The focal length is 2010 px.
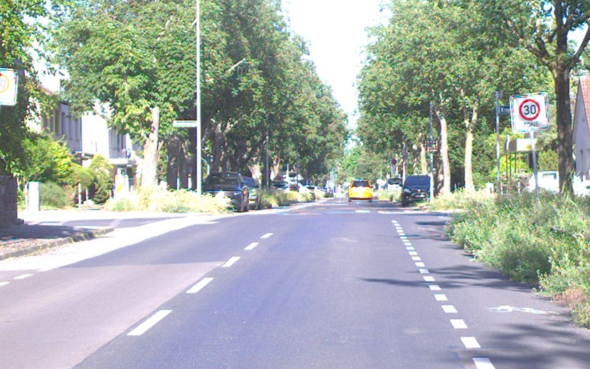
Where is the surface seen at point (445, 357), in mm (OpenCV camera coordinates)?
(1149, 1318, 15331)

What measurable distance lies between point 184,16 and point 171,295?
5609 centimetres

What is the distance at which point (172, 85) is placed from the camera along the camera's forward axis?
7463cm

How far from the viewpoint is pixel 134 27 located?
7399cm

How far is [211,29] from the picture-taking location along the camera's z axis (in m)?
75.0

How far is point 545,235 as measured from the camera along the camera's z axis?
1160 inches

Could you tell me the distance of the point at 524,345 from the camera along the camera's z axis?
53.5 feet

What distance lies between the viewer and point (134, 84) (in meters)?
73.2

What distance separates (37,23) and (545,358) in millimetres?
23595

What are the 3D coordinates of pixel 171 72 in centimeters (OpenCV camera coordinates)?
(-456, -411, 7461)

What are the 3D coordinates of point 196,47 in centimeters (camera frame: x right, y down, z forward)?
(-362, -501, 7436)

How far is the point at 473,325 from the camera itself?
18564 mm

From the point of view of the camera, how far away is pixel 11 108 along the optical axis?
4066 centimetres

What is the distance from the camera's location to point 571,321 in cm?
1912
